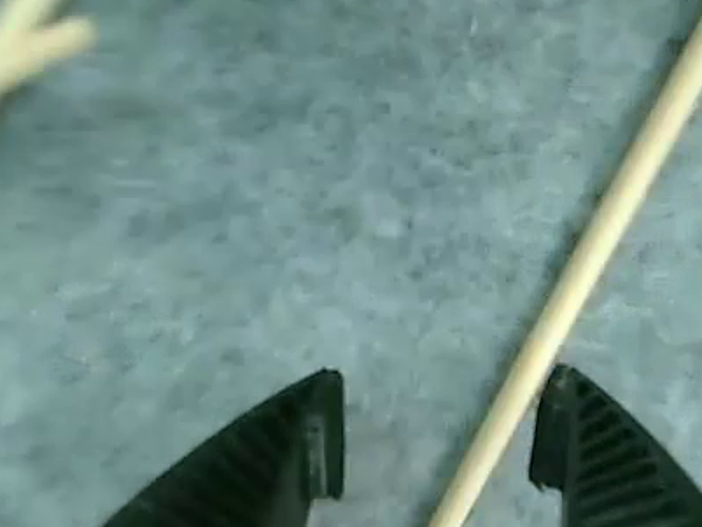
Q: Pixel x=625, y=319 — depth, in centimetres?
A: I'd say 14.1 centimetres.
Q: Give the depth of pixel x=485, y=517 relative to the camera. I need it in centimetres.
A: That's 15.5 centimetres.
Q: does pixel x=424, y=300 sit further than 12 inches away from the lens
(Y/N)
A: N
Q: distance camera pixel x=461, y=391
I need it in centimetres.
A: About 14.6 centimetres from the camera.
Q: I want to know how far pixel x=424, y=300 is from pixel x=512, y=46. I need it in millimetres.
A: That's roughly 46 millimetres.
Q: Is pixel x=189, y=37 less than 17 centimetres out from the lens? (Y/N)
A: Y
